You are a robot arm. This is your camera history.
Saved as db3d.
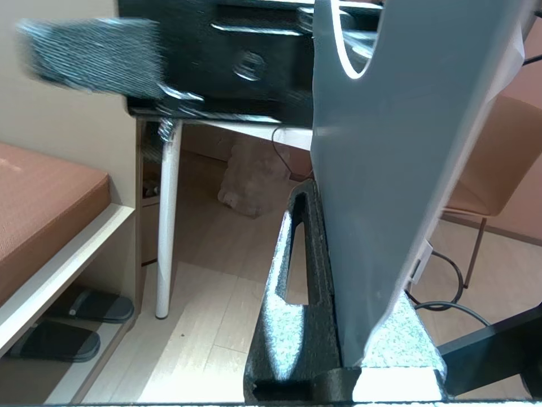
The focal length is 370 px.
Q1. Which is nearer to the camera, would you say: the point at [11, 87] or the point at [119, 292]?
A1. The point at [11, 87], by the look of it.

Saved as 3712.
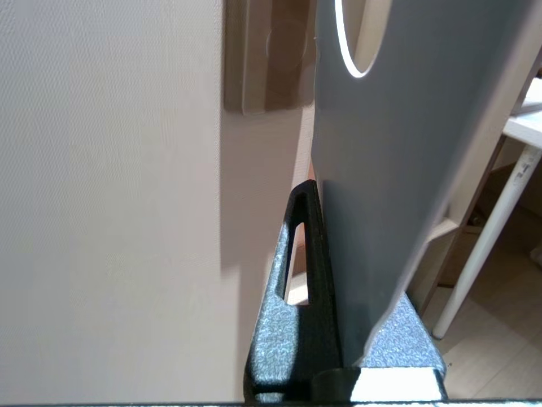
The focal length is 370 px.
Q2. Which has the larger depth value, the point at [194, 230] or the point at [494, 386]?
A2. Probably the point at [494, 386].

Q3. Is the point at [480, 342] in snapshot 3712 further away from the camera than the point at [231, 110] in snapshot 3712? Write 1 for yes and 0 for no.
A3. 1

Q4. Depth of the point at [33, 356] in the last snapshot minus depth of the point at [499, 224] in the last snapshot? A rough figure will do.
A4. Roughly -60 centimetres.

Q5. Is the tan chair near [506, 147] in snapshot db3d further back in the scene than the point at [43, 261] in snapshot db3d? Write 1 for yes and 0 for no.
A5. 1

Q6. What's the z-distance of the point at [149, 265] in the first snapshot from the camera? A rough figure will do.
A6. 136 centimetres from the camera.

